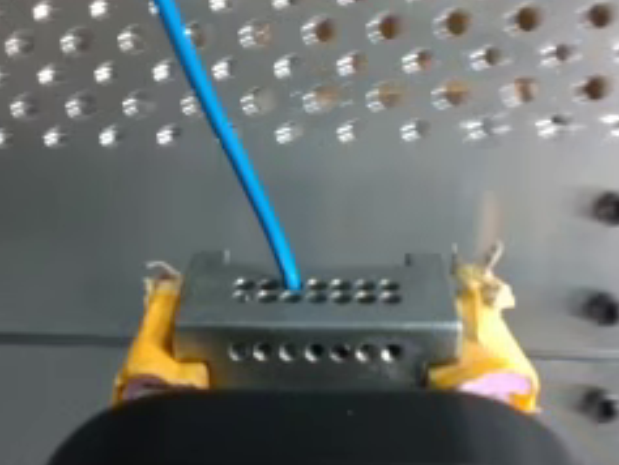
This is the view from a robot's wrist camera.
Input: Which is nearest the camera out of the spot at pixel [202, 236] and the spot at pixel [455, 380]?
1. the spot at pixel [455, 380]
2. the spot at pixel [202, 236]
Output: 1. the spot at pixel [455, 380]
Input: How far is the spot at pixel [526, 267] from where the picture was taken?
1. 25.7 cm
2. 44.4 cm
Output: 1. 25.7 cm
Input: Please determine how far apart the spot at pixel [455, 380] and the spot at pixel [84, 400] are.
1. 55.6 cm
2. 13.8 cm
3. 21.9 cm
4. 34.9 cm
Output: 3. 21.9 cm
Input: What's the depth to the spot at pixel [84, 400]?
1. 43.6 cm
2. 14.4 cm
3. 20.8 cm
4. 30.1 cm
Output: 4. 30.1 cm
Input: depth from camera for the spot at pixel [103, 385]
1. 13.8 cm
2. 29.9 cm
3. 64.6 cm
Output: 2. 29.9 cm
